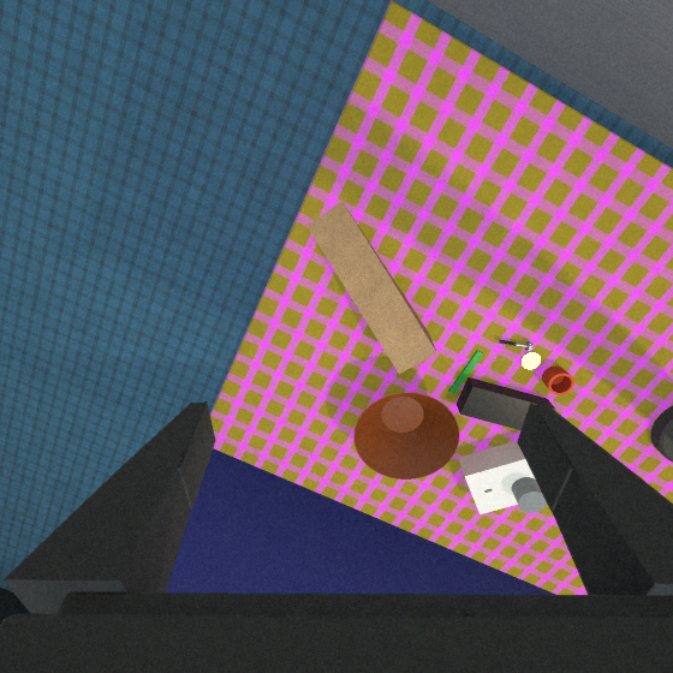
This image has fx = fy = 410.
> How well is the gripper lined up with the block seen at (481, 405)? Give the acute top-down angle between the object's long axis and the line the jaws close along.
15 deg.
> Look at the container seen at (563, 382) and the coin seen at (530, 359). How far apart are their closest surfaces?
1.2 centimeters.
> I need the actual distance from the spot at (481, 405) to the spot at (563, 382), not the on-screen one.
10.7 centimeters.
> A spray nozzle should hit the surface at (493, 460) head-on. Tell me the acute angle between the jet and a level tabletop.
1 deg.
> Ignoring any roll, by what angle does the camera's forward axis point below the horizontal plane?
67 deg.
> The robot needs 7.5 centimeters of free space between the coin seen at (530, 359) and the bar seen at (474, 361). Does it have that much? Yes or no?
No.
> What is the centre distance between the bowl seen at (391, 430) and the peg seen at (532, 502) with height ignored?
18.2 centimeters.
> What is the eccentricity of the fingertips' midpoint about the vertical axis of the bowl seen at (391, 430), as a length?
23.6 centimeters.
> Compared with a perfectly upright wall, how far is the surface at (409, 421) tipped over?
90 deg.
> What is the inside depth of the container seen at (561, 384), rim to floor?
1.9 centimeters.
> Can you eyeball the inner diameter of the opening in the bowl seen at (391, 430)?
12.7 centimeters.
